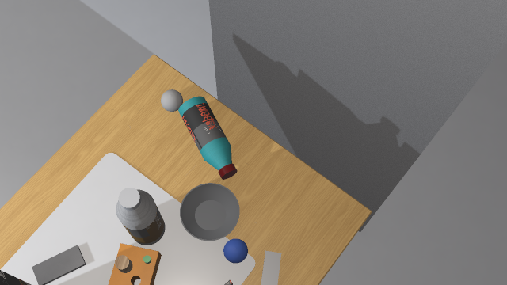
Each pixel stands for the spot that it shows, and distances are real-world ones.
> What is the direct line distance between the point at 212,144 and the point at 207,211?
About 11.5 cm.
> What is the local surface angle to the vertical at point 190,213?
About 47°.
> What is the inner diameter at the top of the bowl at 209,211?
About 9.5 cm.
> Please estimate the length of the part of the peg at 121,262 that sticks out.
About 3.1 cm.
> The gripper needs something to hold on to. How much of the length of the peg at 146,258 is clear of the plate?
About 1.0 cm.
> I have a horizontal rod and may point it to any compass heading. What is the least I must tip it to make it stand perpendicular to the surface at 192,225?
About 46°.
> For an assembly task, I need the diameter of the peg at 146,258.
About 1.2 cm.
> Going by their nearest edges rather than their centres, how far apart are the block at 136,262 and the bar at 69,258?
About 5.2 cm.
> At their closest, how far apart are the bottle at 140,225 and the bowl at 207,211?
About 2.8 cm.
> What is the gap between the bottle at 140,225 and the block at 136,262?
About 1.0 cm.
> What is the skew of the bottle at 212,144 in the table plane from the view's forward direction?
About 30°.
